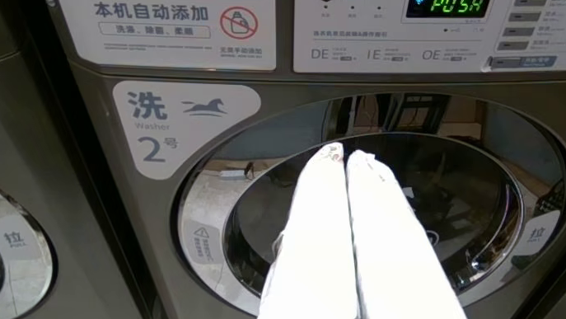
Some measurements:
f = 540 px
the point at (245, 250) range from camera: 78 centimeters.
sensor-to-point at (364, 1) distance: 46 centimeters.
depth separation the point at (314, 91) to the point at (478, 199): 16 centimeters.
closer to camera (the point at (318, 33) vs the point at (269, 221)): The point at (318, 33).
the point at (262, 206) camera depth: 70 centimeters.
